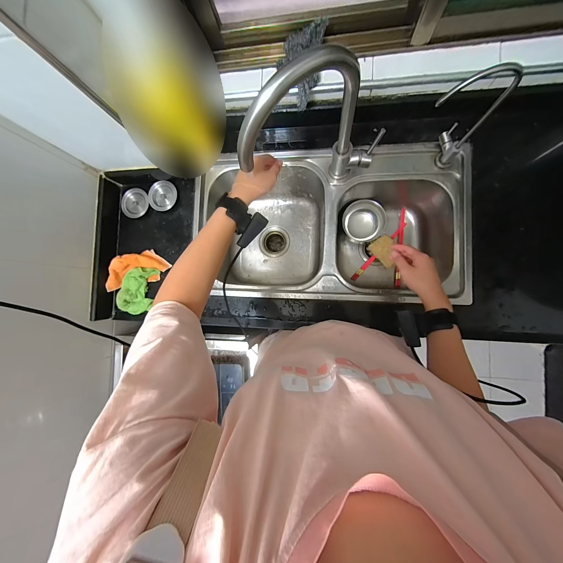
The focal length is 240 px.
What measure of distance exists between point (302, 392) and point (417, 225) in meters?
0.700

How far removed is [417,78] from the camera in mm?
512

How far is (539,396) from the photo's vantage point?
3.846 feet

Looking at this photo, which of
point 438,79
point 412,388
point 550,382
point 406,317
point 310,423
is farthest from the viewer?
point 550,382

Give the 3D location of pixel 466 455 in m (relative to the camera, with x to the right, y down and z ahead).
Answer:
(0.139, 0.130, 0.181)

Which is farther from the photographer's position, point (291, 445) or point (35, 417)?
point (35, 417)

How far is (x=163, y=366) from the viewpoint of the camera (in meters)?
0.247

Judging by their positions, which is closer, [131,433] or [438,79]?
[131,433]

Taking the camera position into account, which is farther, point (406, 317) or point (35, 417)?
point (35, 417)

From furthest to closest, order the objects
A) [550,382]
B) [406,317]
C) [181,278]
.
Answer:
1. [550,382]
2. [406,317]
3. [181,278]

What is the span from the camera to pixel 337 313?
606 mm

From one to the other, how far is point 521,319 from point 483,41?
1.939 ft

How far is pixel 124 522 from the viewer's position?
13.9 centimetres

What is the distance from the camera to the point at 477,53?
0.502m

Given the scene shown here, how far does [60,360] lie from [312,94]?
0.961 m

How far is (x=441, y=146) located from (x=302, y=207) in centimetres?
40.7

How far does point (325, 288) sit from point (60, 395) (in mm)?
788

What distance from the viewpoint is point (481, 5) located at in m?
0.438

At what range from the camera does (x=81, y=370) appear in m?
0.738

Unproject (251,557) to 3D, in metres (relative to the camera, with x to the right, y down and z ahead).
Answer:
(-0.016, 0.152, 0.133)

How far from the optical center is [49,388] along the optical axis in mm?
644

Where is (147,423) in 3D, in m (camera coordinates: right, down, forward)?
(-0.108, 0.115, 0.195)

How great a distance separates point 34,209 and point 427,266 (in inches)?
35.31
